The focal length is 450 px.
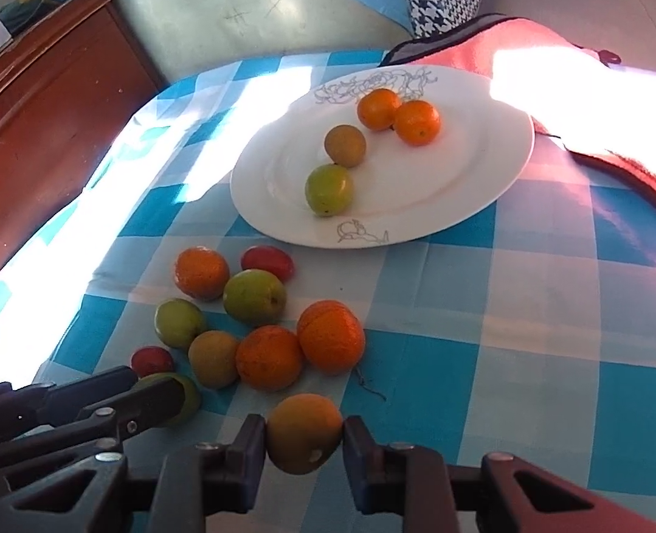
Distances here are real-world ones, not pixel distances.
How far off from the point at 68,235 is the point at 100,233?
57 mm

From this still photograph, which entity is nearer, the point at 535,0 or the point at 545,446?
the point at 545,446

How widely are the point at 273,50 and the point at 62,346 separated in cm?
37.0

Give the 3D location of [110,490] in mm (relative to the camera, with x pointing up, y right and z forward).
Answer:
(-40, -39, 68)

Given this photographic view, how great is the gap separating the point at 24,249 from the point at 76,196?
88 millimetres

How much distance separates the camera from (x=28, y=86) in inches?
13.97

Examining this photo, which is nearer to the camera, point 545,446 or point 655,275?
point 545,446

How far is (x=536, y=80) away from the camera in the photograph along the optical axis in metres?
0.283

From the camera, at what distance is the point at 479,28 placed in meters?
0.327

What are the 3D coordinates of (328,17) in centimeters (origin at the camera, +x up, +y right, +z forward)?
(25.2, 0.3, 40.7)

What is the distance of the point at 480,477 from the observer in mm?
83

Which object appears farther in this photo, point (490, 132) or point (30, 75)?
point (30, 75)

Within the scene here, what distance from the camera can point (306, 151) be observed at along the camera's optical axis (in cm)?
32.0

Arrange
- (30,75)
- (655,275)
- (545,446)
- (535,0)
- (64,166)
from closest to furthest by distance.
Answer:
(545,446) → (655,275) → (30,75) → (64,166) → (535,0)

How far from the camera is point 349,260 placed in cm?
24.5

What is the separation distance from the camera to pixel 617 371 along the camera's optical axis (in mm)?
166

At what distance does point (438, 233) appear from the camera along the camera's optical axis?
0.241m

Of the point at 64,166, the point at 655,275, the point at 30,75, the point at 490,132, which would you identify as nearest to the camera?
the point at 655,275

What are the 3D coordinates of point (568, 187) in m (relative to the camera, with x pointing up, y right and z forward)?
(0.049, 0.141, 0.237)

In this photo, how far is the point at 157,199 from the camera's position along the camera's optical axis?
13.97 inches

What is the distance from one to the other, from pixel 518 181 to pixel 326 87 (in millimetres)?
186

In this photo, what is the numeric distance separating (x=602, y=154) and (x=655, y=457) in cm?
17.1

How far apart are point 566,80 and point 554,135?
50mm
